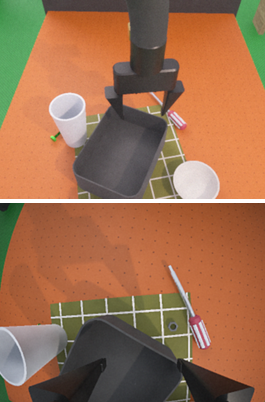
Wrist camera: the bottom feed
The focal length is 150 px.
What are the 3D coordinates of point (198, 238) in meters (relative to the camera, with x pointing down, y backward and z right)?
(-0.104, -0.210, 0.106)

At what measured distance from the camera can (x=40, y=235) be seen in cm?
23.0

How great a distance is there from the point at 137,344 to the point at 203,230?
21.4cm

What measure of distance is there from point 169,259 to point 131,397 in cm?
23.0

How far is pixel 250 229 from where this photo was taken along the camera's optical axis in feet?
0.663

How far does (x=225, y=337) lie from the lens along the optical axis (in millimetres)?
205

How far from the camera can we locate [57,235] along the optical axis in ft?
0.746

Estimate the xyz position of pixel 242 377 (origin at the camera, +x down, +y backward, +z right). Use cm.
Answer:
(13.9, -20.0, 20.7)

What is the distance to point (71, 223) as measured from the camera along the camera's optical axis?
0.226 metres

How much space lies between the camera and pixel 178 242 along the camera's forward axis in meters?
0.212

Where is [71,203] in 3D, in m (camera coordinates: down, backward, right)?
(-0.192, -0.227, -0.120)

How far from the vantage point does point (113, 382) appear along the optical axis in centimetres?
21.3

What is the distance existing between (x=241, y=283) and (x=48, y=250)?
34.1 centimetres

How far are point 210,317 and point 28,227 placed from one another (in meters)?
0.386

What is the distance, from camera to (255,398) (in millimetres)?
195

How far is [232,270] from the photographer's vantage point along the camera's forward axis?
205mm
